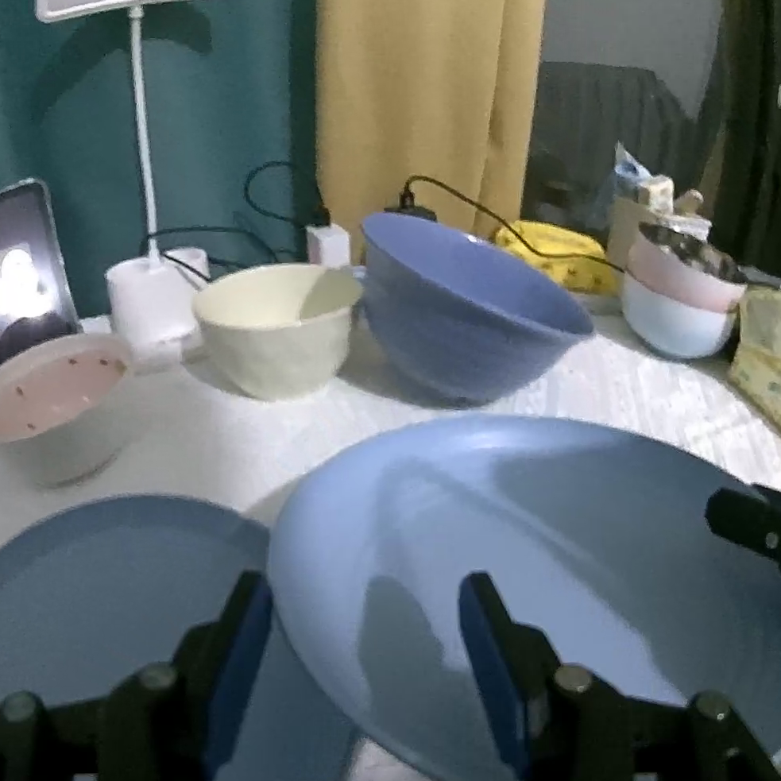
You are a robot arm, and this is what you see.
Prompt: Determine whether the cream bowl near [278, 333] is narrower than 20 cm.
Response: Yes

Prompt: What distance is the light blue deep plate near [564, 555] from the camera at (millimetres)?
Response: 187

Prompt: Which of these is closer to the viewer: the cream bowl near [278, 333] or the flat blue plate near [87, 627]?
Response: flat blue plate

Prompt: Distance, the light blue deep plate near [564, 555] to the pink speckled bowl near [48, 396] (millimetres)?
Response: 339

